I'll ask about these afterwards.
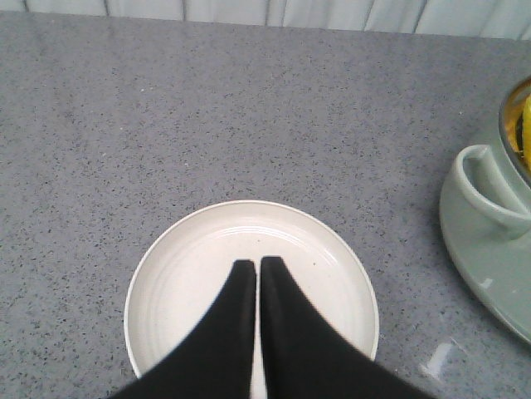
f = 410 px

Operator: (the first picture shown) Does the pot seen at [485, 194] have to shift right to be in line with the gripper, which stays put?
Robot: nope
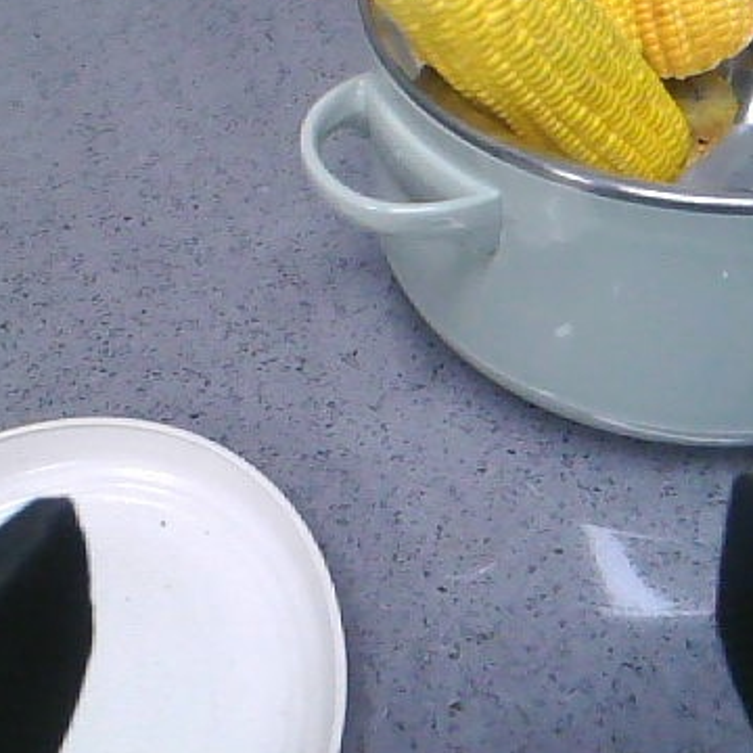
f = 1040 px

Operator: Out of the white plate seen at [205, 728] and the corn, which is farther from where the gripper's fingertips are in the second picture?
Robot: the white plate
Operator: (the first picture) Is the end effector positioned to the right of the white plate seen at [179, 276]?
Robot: yep
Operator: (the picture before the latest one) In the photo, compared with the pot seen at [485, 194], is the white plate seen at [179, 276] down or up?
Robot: down
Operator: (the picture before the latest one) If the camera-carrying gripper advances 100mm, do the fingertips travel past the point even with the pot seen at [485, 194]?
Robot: nope
